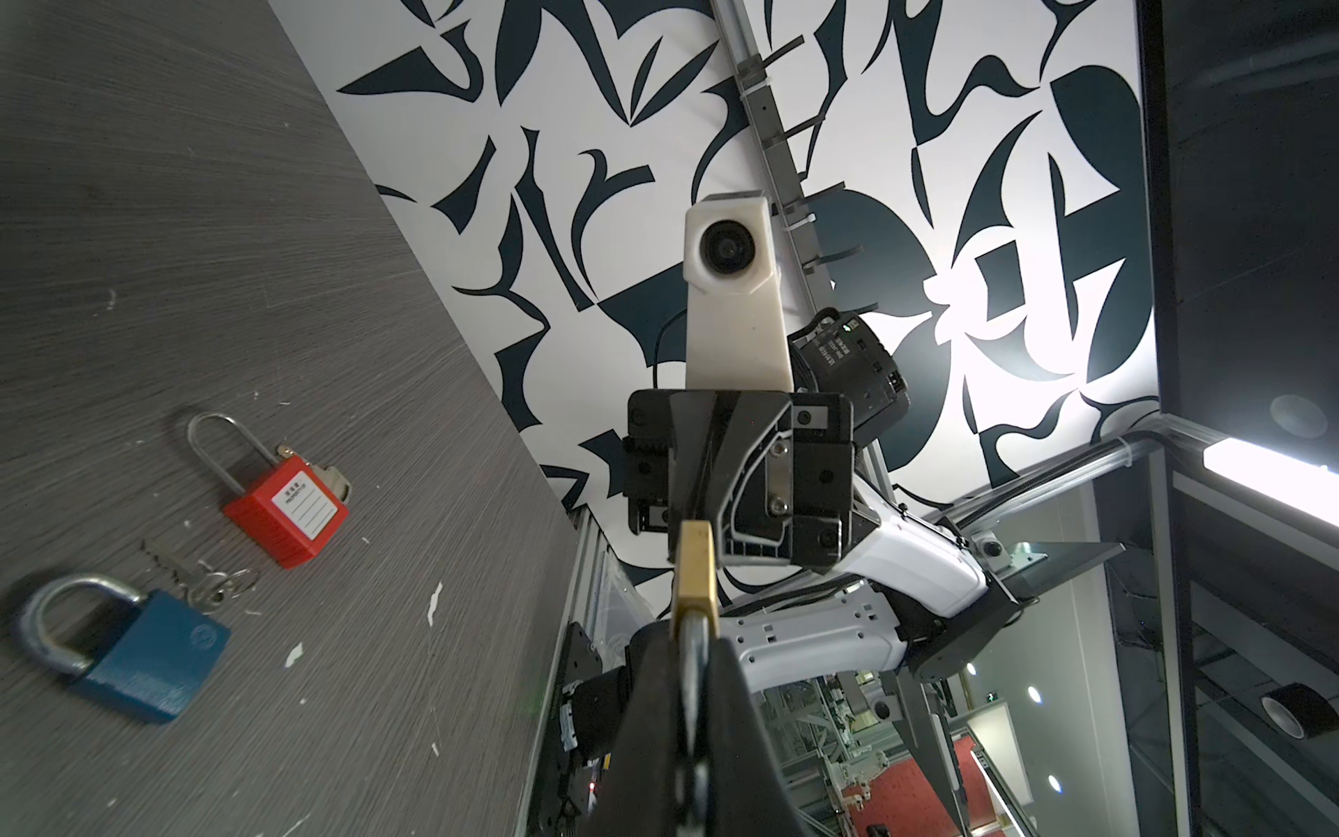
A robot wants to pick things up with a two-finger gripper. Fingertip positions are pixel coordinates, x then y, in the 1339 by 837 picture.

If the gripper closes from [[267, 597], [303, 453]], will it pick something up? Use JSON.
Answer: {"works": true}

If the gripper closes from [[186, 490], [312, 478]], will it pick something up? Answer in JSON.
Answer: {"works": true}

